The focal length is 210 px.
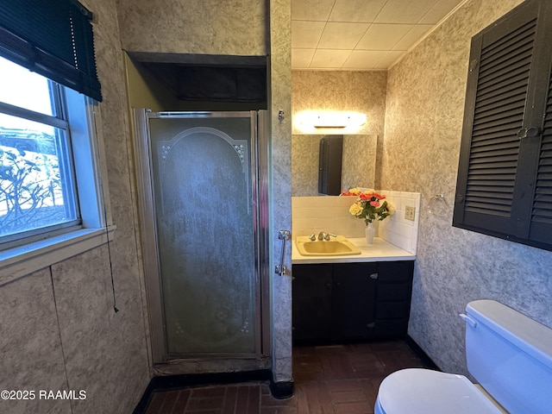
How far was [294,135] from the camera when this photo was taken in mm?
2068

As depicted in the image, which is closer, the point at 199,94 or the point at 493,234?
the point at 493,234

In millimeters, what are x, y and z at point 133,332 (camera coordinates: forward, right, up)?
(1284, -875, -769)

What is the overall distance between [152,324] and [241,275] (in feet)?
2.30

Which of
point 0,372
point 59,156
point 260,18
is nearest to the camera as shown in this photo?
point 0,372

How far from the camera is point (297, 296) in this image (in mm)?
1731

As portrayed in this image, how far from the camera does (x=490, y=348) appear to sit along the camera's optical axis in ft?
3.21

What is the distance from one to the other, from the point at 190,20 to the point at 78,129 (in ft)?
2.87

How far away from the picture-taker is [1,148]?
0.71m

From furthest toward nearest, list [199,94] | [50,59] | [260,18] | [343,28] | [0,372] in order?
[199,94]
[343,28]
[260,18]
[50,59]
[0,372]

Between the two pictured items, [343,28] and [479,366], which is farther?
[343,28]

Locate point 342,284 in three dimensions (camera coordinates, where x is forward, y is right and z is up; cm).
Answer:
(174, 56, -64)

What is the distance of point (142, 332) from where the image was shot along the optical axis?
1.38 meters

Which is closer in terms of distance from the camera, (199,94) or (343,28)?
(343,28)

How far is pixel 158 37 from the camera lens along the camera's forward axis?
1220mm

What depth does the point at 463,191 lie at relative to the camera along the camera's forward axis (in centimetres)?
128

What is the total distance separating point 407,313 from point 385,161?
4.66ft

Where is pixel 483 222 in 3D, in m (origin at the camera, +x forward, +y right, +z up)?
(1.16, 1.15, -0.09)

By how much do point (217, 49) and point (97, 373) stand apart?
6.01 ft

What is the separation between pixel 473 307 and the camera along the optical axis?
41.9 inches

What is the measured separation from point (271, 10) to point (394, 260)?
1.93m

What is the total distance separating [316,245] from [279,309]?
85 cm

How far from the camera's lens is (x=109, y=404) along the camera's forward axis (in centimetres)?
107
